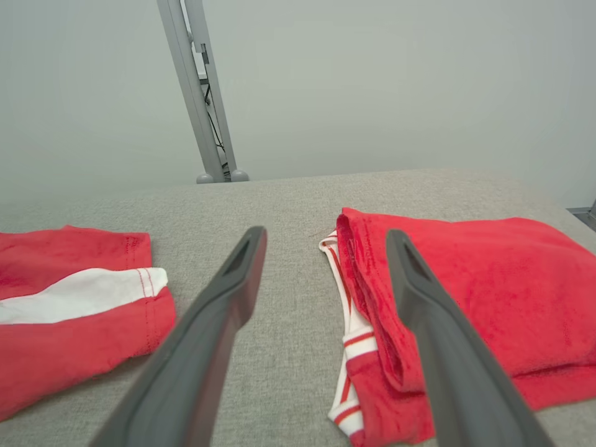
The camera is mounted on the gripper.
The actual distance between pixel (452, 403) and pixel (116, 25) is close to 71 centimeters.
Pixel (380, 174) has a depth from the camera of 40 centimeters.
From the camera's viewpoint, the farther of pixel (452, 403) and pixel (547, 106) is pixel (547, 106).
Along the camera's viewing axis, pixel (559, 58) is 54 centimeters out.
Looking through the camera, pixel (116, 25) is about 54 centimeters away.
Between pixel (380, 174) and pixel (546, 102), the distance is 51 centimeters.
